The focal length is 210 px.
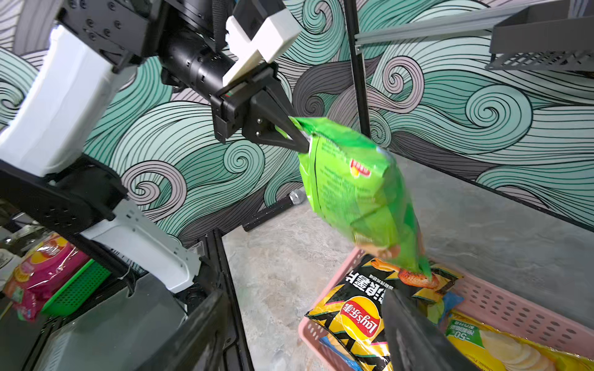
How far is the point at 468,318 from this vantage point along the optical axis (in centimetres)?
33.8

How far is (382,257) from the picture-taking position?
0.24m

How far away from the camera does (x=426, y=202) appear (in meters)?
0.58

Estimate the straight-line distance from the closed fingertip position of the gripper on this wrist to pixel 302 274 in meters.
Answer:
0.48

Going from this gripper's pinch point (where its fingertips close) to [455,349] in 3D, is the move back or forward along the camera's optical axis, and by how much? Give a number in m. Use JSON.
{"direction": "back", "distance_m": 0.037}

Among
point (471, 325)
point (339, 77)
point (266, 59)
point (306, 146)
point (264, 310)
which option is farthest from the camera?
point (339, 77)

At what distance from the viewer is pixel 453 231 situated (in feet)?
1.63

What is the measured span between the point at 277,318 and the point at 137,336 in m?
0.40

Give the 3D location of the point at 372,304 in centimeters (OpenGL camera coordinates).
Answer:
(10.7, -17.3, -31.9)

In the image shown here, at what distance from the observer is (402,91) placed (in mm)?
700

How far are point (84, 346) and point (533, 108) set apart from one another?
1.25m

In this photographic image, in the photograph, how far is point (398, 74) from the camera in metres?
0.69

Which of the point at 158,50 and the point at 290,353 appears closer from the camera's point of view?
the point at 158,50

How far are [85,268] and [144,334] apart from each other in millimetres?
311

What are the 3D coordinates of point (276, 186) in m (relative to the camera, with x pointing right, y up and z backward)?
(-0.105, -0.012, -0.839)

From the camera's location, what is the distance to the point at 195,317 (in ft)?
0.25

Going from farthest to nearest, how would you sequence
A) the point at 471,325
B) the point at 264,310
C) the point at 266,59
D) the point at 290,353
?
the point at 264,310
the point at 290,353
the point at 471,325
the point at 266,59

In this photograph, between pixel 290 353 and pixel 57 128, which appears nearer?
pixel 57 128

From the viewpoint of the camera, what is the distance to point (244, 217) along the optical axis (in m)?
0.84

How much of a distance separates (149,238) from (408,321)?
0.46 metres

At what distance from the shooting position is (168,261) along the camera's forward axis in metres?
0.41

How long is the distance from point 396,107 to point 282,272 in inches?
25.46

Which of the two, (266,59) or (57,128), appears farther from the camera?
(57,128)

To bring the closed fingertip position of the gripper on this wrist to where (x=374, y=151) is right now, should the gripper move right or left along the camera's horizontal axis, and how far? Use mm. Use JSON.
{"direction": "right", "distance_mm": 68}

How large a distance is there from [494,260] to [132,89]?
914 mm

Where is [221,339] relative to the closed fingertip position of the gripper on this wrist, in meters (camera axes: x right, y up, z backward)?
(-0.033, -0.008, 0.012)

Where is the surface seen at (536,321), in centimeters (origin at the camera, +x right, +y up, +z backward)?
(35.4, -19.6, -31.4)
